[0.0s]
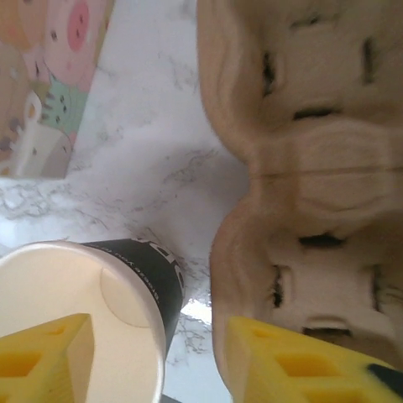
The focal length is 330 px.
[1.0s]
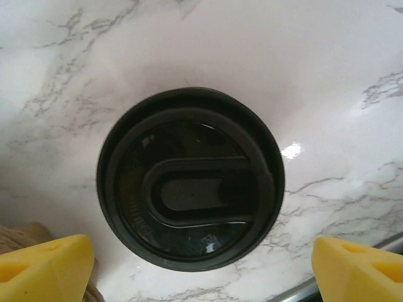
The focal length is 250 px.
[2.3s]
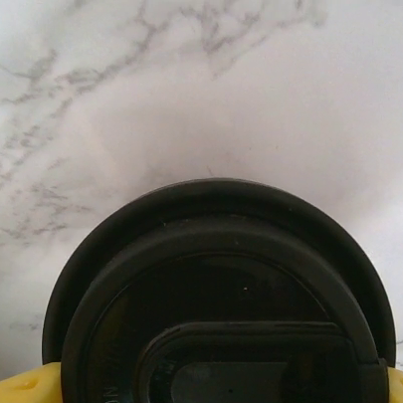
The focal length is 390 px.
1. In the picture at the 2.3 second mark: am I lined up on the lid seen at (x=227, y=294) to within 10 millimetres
No
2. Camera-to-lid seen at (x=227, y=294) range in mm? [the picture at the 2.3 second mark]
86
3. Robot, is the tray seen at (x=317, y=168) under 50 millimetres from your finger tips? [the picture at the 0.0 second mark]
No
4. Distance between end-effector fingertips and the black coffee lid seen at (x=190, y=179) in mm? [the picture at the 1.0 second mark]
36
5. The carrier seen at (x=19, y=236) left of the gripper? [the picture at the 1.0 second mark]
Yes
